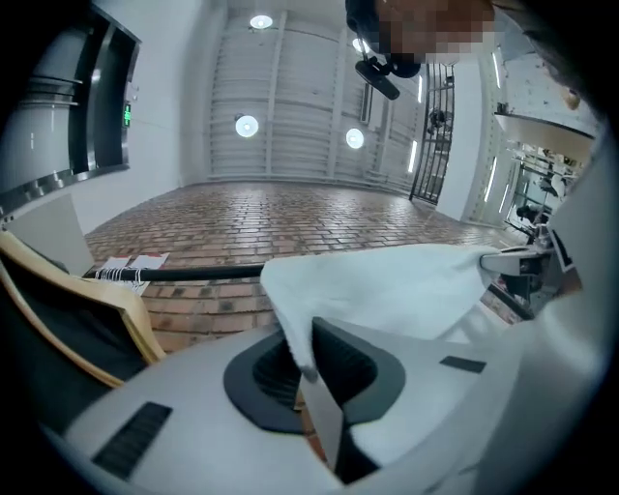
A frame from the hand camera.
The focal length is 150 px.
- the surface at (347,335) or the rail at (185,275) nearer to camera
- The surface at (347,335)
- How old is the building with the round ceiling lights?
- The photo can't show how old the building is, so I can't tell.
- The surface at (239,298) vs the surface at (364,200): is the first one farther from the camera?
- No
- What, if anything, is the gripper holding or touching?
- A white cloth
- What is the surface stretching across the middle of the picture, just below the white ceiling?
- It is a brick wall.
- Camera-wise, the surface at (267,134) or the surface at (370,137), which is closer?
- The surface at (267,134)
